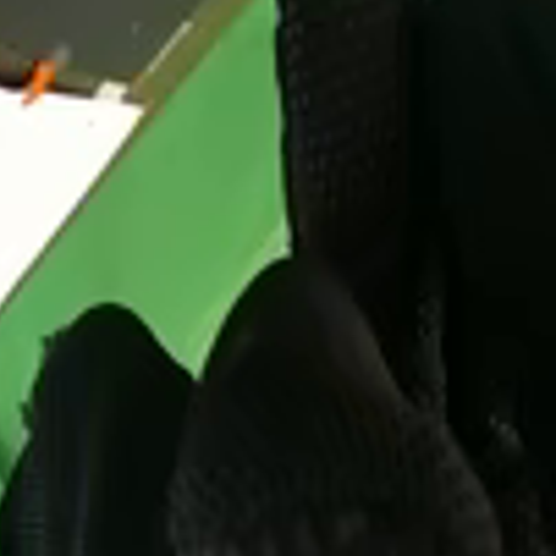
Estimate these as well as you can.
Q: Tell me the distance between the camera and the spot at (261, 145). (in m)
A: Approx. 1.20 m
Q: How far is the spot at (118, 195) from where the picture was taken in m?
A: Approx. 1.25 m
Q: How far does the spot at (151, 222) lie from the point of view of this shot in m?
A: Approx. 1.25 m
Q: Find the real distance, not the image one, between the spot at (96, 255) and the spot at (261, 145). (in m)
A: Approx. 0.36 m
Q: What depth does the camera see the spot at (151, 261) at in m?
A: Approx. 1.26 m
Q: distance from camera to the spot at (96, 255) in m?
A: Approx. 1.28 m
